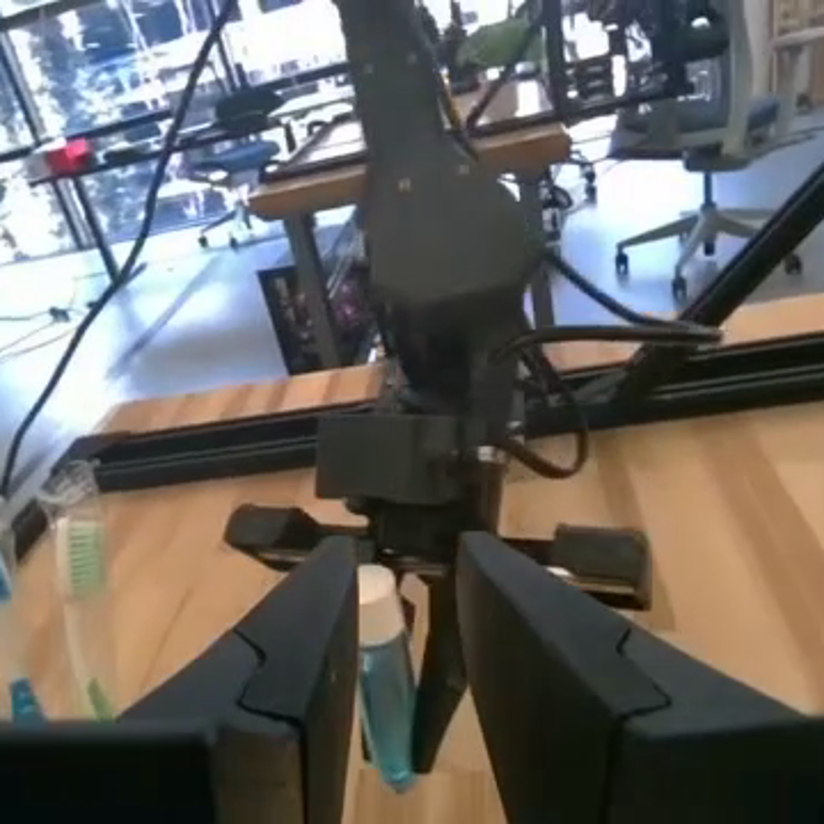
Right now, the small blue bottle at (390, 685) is 19.7cm from the gripper tips.
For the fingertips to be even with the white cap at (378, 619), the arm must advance 14.6cm.
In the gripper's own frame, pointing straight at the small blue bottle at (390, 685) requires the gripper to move down.
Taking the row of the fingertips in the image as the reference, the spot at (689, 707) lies below it.
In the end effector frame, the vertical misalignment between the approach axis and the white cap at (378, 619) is 11.4cm down.
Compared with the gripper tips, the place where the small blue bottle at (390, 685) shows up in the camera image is lower.
